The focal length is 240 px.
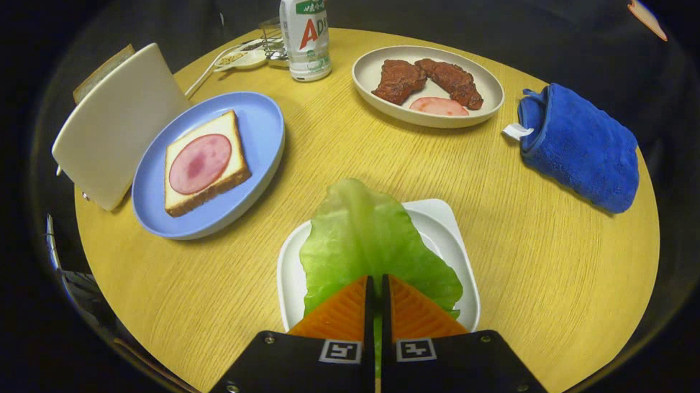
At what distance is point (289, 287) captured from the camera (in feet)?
0.554

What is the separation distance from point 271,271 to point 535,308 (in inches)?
9.22

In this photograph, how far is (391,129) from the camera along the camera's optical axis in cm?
24.8

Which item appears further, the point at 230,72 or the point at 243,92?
the point at 230,72

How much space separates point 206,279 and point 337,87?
0.309 metres

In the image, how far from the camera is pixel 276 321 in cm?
15.7

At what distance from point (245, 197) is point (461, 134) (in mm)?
233

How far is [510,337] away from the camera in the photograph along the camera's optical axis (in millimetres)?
127

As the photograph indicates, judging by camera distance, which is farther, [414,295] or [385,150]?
[385,150]

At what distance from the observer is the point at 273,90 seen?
30.5cm

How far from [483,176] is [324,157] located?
0.163 metres

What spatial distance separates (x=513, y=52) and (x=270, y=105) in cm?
52.5

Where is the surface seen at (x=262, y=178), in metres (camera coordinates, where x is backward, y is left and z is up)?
(-0.188, 0.073, 0.016)

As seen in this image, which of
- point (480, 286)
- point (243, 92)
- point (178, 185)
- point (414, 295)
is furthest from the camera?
point (243, 92)

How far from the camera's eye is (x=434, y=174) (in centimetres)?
21.4

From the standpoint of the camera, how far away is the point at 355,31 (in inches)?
16.54

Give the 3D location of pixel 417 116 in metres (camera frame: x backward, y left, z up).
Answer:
(-0.219, -0.067, 0.094)

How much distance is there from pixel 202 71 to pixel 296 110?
1.178 feet

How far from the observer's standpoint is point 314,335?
8.0 centimetres

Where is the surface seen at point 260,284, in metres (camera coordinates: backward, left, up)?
(-0.174, 0.076, -0.083)

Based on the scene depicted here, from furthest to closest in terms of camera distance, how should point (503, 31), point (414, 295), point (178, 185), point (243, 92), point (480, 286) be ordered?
point (503, 31)
point (243, 92)
point (178, 185)
point (480, 286)
point (414, 295)

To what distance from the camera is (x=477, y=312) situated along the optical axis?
0.448 feet
